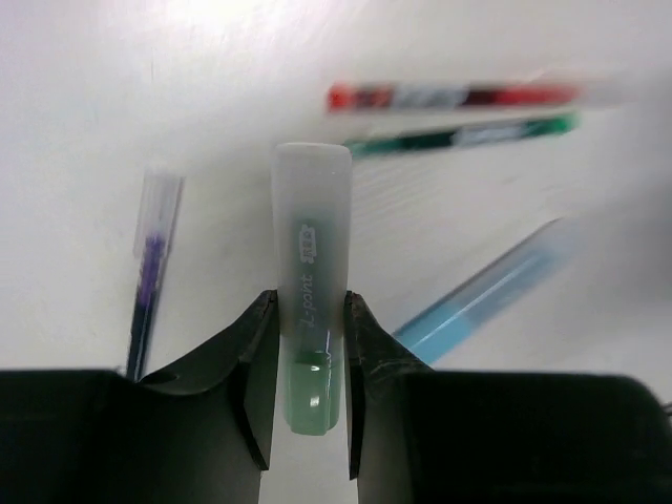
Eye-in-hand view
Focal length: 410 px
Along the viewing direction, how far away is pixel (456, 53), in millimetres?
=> About 180mm.
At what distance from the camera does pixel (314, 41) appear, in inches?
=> About 6.7in.
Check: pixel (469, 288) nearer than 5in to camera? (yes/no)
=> No.
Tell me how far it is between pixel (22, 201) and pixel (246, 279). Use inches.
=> About 4.1in.
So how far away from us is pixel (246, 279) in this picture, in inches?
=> About 8.2in.
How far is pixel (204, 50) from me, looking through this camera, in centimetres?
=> About 16.6cm.
